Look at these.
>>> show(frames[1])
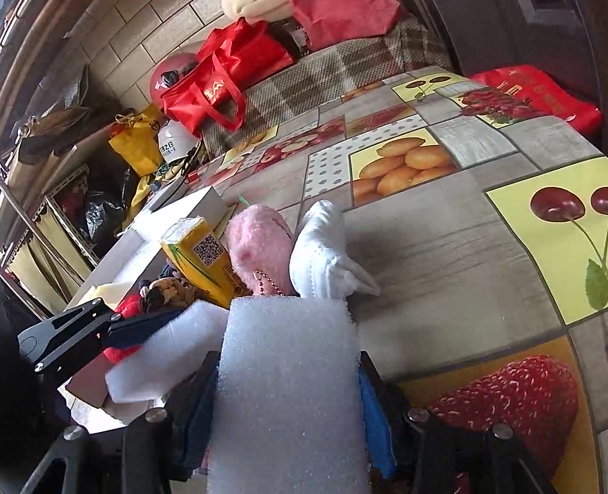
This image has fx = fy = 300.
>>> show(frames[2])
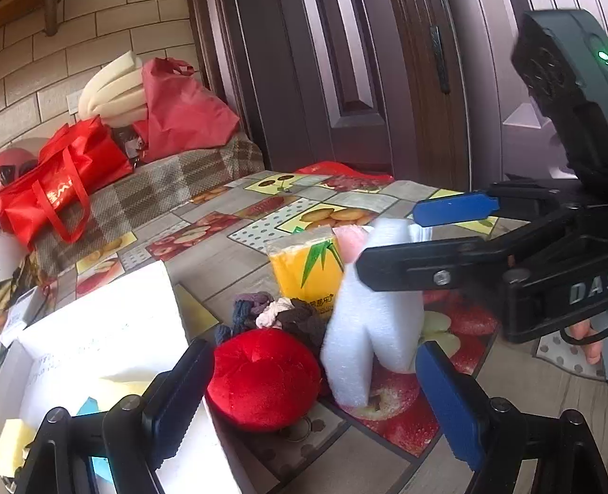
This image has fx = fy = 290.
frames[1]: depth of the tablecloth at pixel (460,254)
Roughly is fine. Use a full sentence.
In camera coordinates, the tablecloth at pixel (460,254) has a depth of 153 millimeters.
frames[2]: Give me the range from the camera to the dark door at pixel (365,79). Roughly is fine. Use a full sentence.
Measured from the camera, the dark door at pixel (365,79) is 720 millimeters away.
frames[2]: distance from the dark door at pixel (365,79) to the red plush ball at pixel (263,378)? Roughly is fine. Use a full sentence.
The real-world distance between the dark door at pixel (365,79) and the red plush ball at pixel (263,378) is approximately 823 millimeters.
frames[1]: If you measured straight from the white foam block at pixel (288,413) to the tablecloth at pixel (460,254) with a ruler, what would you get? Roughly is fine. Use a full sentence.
Measured point to point, the white foam block at pixel (288,413) and the tablecloth at pixel (460,254) are 126 millimeters apart.
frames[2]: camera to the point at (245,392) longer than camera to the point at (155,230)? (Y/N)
N
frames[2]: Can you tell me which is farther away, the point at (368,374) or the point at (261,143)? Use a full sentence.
Checking the point at (368,374) against the point at (261,143), the farther from the camera turns out to be the point at (261,143).
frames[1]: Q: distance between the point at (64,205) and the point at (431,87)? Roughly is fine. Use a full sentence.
The real-world distance between the point at (64,205) and the point at (431,87) is approximately 1399 millimeters.
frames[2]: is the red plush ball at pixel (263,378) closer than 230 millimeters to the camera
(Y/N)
Y
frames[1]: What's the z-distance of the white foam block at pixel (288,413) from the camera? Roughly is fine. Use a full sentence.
Seen from the camera, the white foam block at pixel (288,413) lies at a depth of 87 millimeters.
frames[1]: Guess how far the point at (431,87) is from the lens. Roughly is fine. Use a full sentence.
The z-distance from the camera to the point at (431,87) is 408 millimeters.
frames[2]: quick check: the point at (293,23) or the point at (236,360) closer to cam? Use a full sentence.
Of the two, the point at (293,23) and the point at (236,360), the one nearest the camera is the point at (236,360).
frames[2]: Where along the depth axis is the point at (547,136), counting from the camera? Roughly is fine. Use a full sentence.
The scene depth at the point at (547,136) is 427 millimeters.
